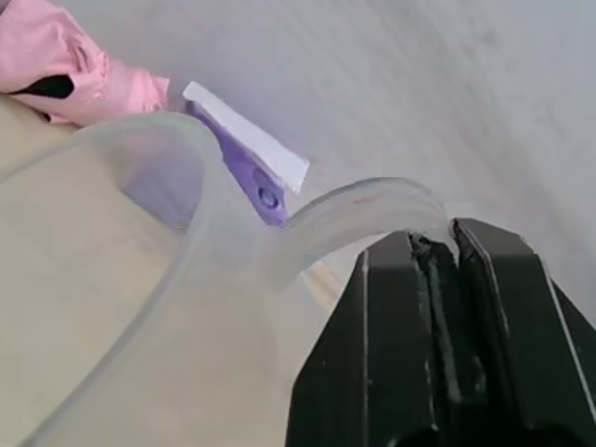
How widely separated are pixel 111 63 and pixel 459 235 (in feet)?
1.540

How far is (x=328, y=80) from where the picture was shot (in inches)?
24.63

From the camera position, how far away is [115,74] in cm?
50.1

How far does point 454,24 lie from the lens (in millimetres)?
587

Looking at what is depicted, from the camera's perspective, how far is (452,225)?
0.086 metres

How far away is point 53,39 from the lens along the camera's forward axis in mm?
450

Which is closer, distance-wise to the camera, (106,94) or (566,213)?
(106,94)

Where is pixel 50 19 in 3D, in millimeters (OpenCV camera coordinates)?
(-162, -134, 447)

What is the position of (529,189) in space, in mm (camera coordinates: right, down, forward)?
(258, -39, 677)

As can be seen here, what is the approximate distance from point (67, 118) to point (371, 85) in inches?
11.17

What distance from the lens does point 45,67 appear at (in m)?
0.451

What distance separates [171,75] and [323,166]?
6.79 inches

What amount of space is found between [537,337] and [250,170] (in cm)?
50.6

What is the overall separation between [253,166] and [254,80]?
0.338 feet

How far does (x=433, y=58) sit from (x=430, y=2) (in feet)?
0.179

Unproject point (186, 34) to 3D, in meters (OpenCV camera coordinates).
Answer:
(-0.099, -0.170, 0.595)

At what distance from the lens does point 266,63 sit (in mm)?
613

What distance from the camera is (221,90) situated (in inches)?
24.52

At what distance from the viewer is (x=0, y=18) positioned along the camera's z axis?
0.431m
